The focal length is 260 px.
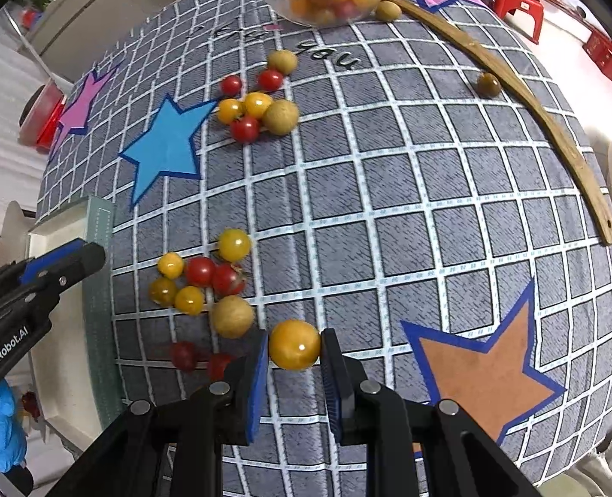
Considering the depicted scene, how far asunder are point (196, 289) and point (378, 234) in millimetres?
127

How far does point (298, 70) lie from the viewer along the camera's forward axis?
0.196m

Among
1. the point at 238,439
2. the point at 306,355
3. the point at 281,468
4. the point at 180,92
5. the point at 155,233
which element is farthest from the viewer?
the point at 180,92

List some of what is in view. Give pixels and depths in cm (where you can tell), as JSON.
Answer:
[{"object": "lone dark fruit", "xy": [489, 83]}, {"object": "curved wooden strip", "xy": [556, 142]}, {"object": "brown longan", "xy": [233, 316], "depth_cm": 15.0}, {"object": "grey checked cloth", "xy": [385, 193], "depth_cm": 16.5}]

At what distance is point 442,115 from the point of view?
0.165 metres

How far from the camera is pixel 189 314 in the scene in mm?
168

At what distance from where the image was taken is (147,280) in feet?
0.632

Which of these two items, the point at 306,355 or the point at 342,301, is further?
the point at 342,301

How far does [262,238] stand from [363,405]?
13.0 cm

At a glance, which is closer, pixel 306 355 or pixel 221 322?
pixel 306 355

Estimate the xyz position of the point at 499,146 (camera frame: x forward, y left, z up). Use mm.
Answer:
(152, -148, 82)

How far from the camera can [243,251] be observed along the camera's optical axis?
165 millimetres

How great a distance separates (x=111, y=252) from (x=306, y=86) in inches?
9.27

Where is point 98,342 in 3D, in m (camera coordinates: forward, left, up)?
(0.175, 0.189, -0.082)

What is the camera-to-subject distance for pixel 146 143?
0.723 feet

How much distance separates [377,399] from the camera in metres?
0.065

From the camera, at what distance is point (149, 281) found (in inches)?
7.56

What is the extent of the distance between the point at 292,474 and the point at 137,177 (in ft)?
0.967
